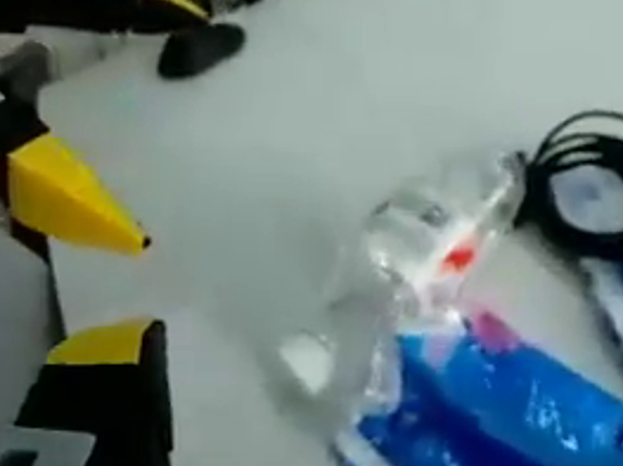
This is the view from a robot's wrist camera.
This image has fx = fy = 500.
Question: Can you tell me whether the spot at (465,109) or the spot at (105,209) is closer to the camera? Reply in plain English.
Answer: Should be the spot at (105,209).

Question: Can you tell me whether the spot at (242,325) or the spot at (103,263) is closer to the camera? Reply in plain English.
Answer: Should be the spot at (242,325).

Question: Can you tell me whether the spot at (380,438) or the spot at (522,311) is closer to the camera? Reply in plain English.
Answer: Should be the spot at (380,438).

